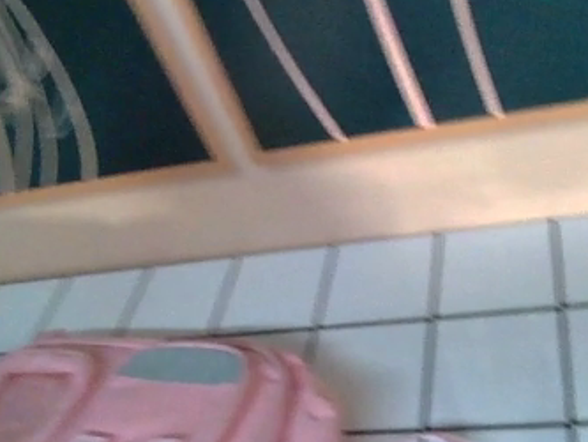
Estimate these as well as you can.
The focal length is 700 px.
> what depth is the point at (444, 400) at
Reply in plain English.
The point at (444, 400) has a depth from the camera of 48.6cm.
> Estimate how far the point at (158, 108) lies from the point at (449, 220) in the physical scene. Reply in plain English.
The distance of the point at (449, 220) from the point at (158, 108) is about 26.3cm.
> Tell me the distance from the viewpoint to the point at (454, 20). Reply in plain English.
From the look of it, the point at (454, 20) is 48.1cm from the camera.
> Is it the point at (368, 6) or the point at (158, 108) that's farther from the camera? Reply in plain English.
Between the point at (368, 6) and the point at (158, 108), the object deeper in the scene is the point at (158, 108).
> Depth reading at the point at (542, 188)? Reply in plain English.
The point at (542, 188) sits 55.8cm from the camera.
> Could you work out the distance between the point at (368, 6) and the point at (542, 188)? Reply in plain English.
Straight-line distance, the point at (368, 6) to the point at (542, 188): 20.8cm.
